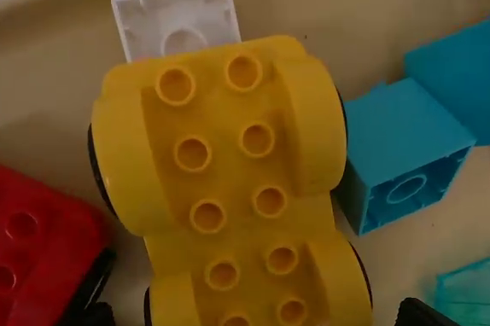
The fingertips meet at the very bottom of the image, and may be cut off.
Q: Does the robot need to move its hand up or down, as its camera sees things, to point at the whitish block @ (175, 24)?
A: Up
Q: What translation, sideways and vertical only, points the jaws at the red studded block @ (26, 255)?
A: Left 63 mm; up 19 mm
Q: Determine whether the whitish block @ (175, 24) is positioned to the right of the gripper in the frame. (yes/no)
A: No
